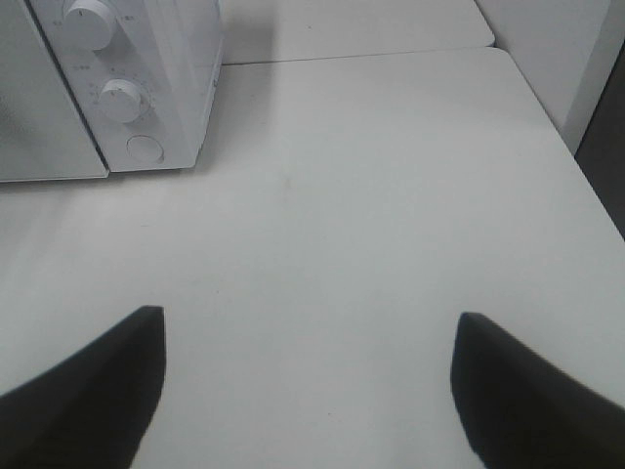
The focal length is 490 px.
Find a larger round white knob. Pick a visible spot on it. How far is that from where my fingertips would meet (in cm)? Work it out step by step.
Where the fingertips would meet: pixel (313, 343), depth ~ 12.0 cm
Larger round white knob: pixel (120, 95), depth ~ 44.3 cm
Forward = object depth - fingertip depth = 44.3 - 12.0 = 32.3 cm
Right of the fingertips ~ -17.3 cm
Down from the fingertips ~ -14.1 cm
Distance = sqrt(forward**2 + right**2 + down**2) = sqrt(32.3**2 + (-17.3)**2 + (-14.1)**2) = 39.3 cm
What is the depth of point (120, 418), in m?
0.089
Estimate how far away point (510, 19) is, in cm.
66.7
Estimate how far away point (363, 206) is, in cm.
48.9
